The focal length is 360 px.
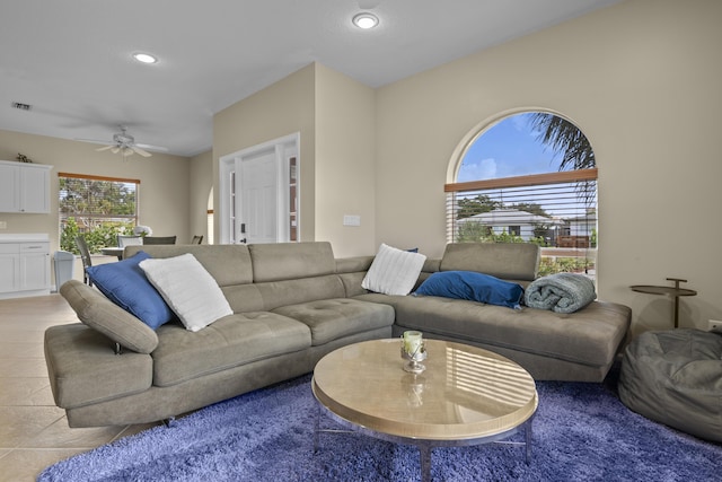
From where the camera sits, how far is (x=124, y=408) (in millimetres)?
1637

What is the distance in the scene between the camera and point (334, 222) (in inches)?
159

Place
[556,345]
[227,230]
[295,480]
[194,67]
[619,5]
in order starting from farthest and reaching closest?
[227,230] > [194,67] > [619,5] > [556,345] > [295,480]

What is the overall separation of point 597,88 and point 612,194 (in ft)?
2.90

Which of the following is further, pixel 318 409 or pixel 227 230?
pixel 227 230

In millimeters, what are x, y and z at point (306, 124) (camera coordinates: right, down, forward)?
(-602, -1279, 3957)

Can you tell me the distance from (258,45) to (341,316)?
273cm

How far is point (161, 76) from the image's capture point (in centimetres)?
409

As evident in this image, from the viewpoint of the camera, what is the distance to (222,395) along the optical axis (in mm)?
1955

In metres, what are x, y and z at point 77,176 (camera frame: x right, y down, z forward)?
(-5.21, -1.18, 6.60)

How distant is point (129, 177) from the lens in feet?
23.7

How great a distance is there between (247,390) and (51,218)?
658 centimetres

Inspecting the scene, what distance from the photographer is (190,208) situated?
812 cm

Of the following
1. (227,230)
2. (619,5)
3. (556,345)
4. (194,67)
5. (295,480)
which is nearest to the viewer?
(295,480)

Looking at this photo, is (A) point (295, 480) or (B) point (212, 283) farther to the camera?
(B) point (212, 283)

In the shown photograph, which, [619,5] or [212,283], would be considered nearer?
[212,283]

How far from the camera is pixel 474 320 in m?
2.46

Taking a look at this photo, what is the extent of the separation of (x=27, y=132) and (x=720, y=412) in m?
8.86

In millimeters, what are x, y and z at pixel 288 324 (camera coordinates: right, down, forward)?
(-458, 526, 2264)

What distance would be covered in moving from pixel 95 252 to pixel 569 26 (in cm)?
810

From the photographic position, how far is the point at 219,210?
535 centimetres

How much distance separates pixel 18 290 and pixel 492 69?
24.2 ft

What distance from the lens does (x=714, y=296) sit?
2504 millimetres
